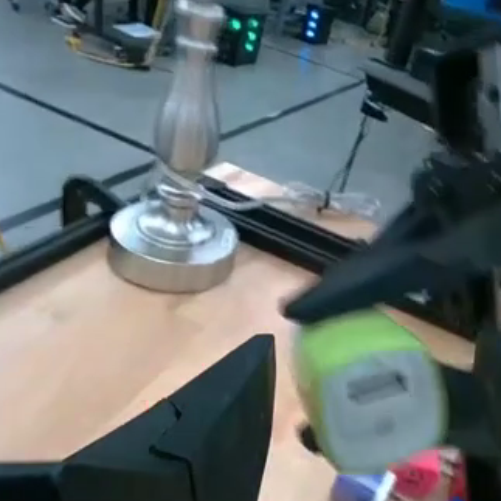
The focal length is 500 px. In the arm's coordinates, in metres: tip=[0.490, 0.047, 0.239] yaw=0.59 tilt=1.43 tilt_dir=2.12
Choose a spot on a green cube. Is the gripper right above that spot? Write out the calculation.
Green cube: pixel (368, 385)
Where the gripper would land: (373, 350)
Offset right in the picture: about -0.001 m
Offset up in the picture: about -0.007 m
Picture right, in the arm's axes = (cos(yaw), sin(yaw)) = (cos(0.59), sin(0.59)) = (0.831, 0.556)
Picture up, in the arm's axes = (-sin(yaw), cos(yaw)) = (-0.556, 0.831)
Move = offset right * picture right + offset up * picture up = -0.001 * (0.831, 0.556) + (-0.007) * (-0.556, 0.831) = (0.003, -0.006) m
Target = tip + move = (0.490, 0.047) + (0.003, -0.006) = (0.493, 0.041) m
Distance to move = sqrt(0.003^2 + (-0.006)^2) = 0.007 m
Lined up (within 0.02 m)? 0.007 < 0.02, so yes
